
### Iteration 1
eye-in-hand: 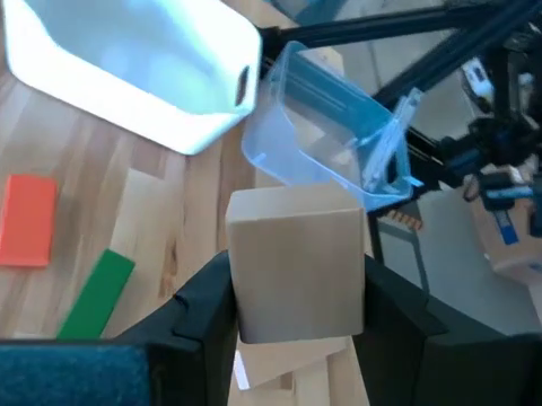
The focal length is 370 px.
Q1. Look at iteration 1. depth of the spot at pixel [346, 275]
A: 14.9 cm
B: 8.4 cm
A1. B

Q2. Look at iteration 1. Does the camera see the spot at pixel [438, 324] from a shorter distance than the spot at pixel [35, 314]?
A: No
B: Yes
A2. B


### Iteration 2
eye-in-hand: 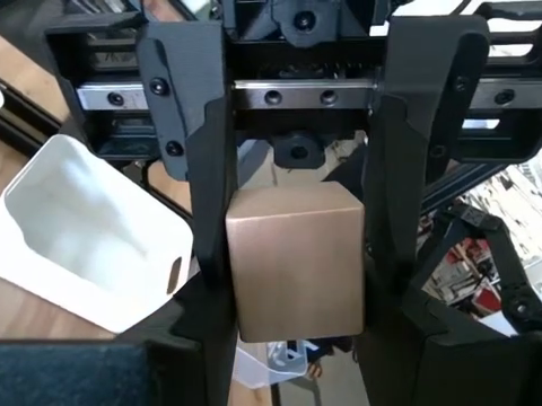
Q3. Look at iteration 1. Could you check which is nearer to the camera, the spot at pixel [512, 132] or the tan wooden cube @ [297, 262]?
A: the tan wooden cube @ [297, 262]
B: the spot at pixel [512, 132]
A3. A


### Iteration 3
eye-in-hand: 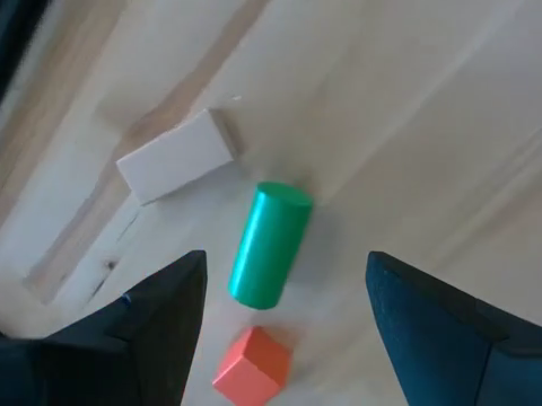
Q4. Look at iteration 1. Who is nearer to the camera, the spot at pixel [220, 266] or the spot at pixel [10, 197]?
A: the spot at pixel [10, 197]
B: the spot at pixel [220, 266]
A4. B

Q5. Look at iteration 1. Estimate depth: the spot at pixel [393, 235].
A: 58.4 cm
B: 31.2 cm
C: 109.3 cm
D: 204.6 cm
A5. D


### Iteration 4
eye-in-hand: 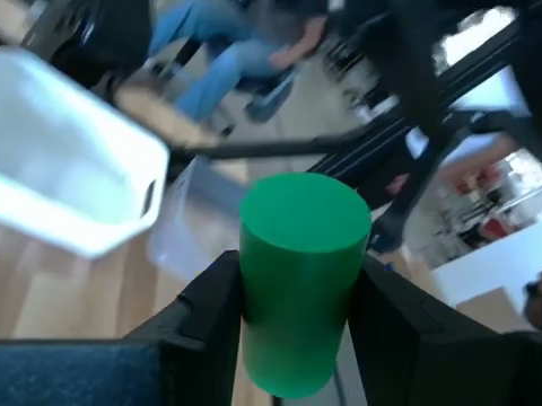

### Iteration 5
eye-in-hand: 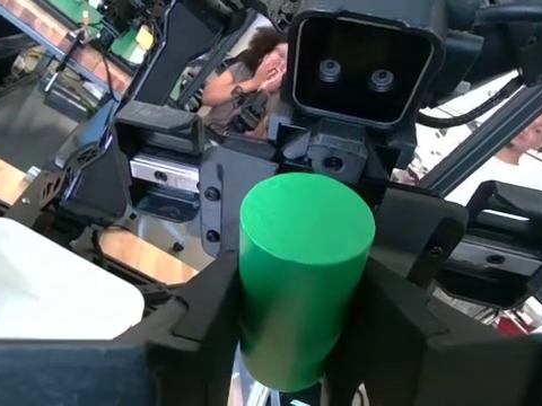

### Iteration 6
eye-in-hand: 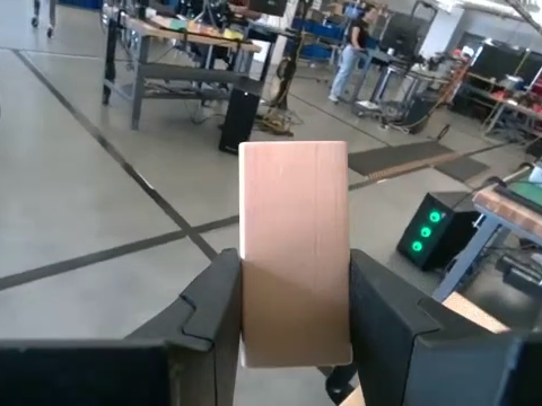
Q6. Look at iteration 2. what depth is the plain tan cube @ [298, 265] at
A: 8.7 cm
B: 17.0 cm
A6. A

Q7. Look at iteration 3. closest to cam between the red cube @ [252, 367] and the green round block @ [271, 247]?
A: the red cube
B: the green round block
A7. B

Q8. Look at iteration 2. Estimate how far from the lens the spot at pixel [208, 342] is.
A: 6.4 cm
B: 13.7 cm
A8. A

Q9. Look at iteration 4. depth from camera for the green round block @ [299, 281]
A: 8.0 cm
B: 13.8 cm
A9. A

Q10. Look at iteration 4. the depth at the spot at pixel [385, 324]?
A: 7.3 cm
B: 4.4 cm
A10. A

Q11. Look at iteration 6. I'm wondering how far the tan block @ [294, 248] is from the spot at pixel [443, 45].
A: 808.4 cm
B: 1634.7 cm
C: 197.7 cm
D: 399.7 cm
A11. A

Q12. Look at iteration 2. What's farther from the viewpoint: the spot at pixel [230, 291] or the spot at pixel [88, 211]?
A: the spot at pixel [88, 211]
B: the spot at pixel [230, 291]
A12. A

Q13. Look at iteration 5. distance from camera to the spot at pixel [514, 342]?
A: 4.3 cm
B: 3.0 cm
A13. A

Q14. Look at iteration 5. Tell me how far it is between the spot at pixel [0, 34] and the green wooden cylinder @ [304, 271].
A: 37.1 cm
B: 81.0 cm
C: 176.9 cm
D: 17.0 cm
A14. C

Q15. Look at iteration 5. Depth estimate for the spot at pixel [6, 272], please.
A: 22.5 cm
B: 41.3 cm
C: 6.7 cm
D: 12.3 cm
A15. B

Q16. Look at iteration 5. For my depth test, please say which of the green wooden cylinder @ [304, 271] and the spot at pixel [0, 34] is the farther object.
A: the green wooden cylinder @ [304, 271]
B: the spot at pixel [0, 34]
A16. B

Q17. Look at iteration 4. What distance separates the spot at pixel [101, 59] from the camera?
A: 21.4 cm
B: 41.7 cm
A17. B

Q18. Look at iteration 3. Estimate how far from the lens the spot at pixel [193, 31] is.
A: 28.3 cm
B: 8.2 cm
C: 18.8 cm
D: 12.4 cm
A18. C

